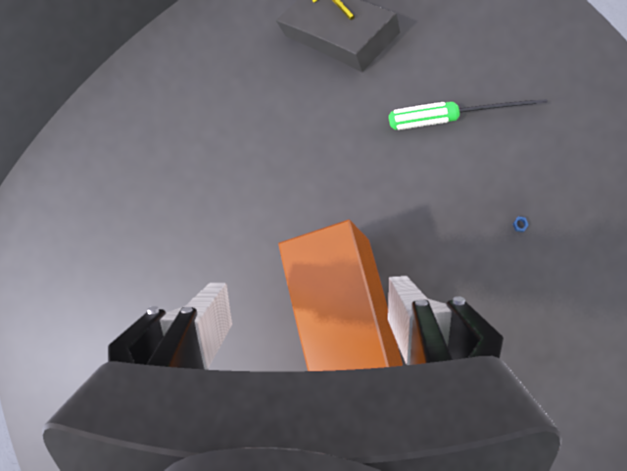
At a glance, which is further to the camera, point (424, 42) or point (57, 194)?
point (57, 194)

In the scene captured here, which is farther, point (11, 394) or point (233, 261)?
point (11, 394)

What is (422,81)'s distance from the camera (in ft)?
0.849

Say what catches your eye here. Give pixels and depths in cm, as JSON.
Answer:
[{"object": "block", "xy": [338, 299], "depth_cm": 18.3}, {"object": "screwdriver", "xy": [440, 113], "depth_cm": 23.4}, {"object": "hex key", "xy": [342, 9], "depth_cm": 26.3}, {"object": "nut", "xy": [524, 222], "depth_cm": 21.0}]

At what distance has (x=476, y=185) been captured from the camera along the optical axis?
0.754ft

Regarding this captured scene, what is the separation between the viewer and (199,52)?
35.7cm

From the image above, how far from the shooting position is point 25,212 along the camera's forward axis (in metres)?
0.443

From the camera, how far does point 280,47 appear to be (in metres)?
0.316

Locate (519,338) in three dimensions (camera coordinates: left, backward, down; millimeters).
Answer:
(-140, -200, 70)

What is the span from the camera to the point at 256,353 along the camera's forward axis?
0.854ft

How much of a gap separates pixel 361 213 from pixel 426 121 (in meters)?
0.086

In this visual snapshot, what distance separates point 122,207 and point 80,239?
88 millimetres

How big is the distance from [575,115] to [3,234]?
33.33 inches

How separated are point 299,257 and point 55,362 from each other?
0.403m

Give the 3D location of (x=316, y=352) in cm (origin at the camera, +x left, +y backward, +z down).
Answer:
(-0.2, -18.1, 6.4)

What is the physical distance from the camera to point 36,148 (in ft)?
1.550

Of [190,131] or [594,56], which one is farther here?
[190,131]

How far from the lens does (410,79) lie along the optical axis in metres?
0.262
